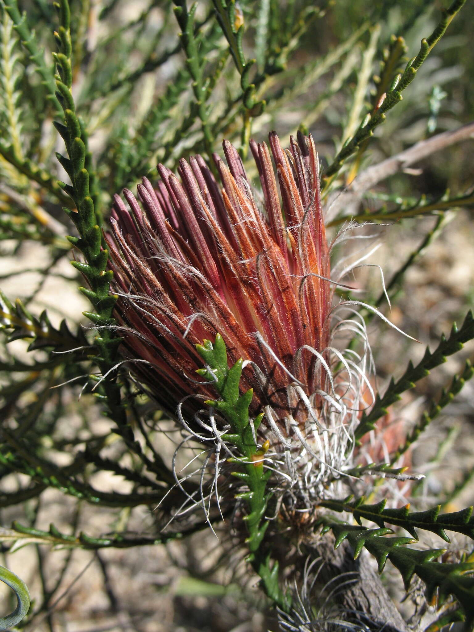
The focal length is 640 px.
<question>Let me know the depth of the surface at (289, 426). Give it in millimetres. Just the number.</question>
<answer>143</answer>
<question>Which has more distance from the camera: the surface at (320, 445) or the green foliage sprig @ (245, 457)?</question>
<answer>surface at (320, 445)</answer>
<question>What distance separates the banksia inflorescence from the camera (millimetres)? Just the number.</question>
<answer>133</answer>
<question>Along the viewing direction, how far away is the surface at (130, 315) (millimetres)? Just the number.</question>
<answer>136</answer>
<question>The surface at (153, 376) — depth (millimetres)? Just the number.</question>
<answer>139</answer>
